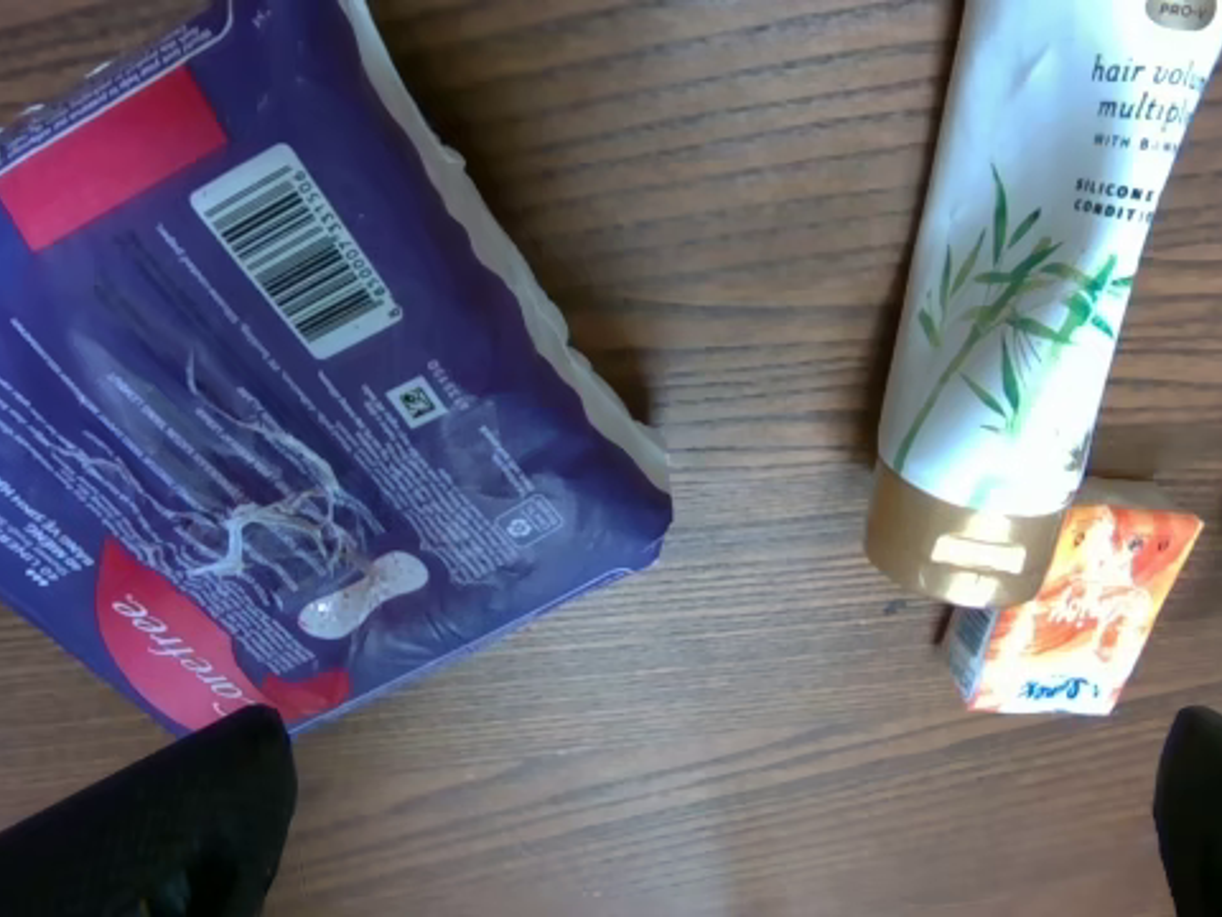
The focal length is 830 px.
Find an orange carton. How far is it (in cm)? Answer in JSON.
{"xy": [1042, 653], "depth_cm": 24.6}
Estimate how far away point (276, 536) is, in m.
0.162
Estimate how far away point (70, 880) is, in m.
0.062
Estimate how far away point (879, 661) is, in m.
0.279
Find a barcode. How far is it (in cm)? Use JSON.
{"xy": [266, 212], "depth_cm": 13.2}
